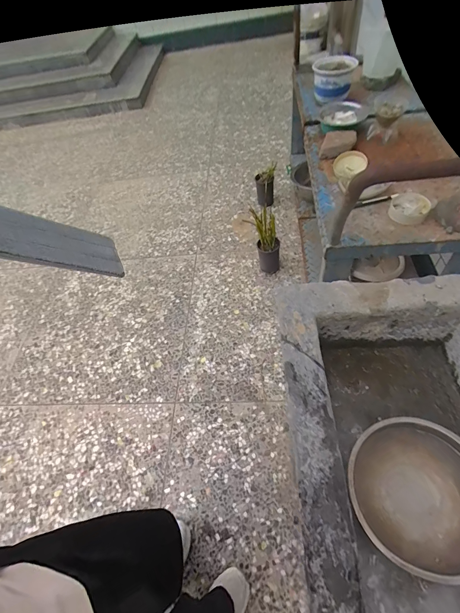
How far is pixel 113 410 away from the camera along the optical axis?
1.410 metres

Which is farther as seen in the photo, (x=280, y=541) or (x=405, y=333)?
(x=280, y=541)

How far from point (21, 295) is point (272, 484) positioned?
6.044ft

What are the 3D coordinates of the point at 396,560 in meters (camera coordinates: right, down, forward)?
(0.274, 0.418, 0.512)

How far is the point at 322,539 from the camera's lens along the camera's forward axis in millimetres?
475

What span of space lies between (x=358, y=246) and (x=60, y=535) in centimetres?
88.6

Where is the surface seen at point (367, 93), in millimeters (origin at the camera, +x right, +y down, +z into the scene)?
(572, -889, 1300)

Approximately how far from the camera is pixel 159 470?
48.77 inches

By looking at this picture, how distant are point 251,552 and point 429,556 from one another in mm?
695

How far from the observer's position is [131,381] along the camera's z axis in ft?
4.885

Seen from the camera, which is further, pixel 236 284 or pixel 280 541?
pixel 236 284

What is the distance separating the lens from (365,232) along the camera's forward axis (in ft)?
2.846

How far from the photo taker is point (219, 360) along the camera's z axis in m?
1.486

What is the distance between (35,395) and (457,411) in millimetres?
1679

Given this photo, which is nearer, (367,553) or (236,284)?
(367,553)

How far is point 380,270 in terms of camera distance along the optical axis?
135.4 centimetres

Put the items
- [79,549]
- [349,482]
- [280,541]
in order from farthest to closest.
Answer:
[280,541] > [349,482] > [79,549]

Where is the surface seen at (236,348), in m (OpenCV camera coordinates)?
(0.033, 0.205, 1.516)

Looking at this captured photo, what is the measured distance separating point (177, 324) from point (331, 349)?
0.995 m

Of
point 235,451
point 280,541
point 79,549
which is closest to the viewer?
point 79,549

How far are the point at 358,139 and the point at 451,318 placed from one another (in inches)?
29.00

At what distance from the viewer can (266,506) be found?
111.7 centimetres

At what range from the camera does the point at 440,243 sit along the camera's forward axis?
81.9 cm
